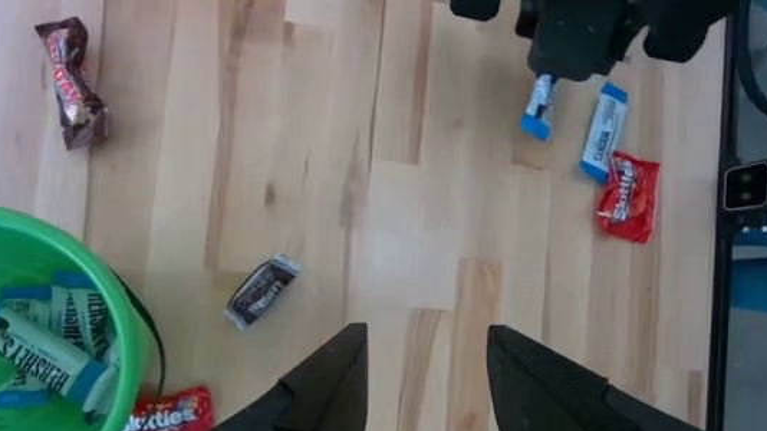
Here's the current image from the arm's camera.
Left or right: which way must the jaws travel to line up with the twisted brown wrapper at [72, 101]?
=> left
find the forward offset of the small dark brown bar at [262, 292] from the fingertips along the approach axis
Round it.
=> 10 inches
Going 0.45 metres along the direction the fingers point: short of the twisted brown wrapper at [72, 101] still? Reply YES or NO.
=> NO
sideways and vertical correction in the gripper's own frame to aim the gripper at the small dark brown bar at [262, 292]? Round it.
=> 4 inches left; 4 inches down
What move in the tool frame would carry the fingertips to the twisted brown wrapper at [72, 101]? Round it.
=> 10 inches left; 2 inches up; 11 inches forward
